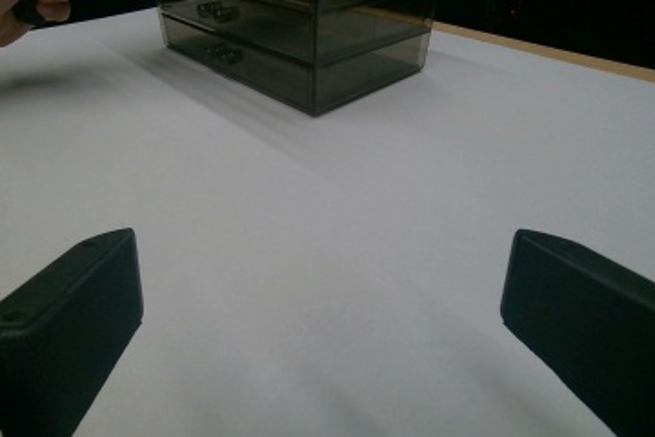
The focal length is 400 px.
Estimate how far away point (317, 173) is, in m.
0.233
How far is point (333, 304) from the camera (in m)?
0.161
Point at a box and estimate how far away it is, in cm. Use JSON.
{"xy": [302, 46], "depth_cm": 26.4}
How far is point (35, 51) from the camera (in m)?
0.437
